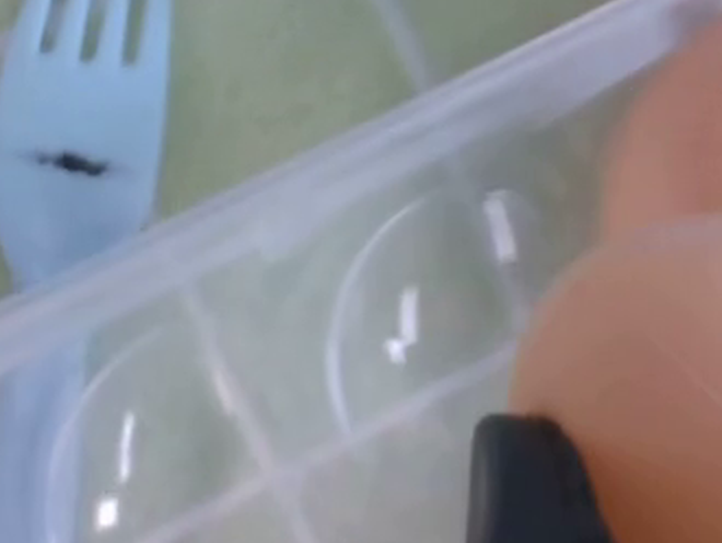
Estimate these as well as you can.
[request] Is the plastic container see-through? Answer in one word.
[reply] Yes
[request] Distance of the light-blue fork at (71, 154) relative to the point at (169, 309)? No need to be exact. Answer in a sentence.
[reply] My estimate is 1 inch.
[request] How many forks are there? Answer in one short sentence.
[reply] There is one fork.
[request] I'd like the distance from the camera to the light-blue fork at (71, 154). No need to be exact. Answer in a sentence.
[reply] It's about 8 inches away.
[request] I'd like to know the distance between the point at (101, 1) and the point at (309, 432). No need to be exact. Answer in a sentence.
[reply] It comes to 3 inches.
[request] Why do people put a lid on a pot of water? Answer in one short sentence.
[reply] A lid keeps heat in so the water boils faster.
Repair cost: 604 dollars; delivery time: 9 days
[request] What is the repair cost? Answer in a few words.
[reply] 604 dollars
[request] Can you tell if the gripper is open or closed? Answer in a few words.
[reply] No, it's unclear
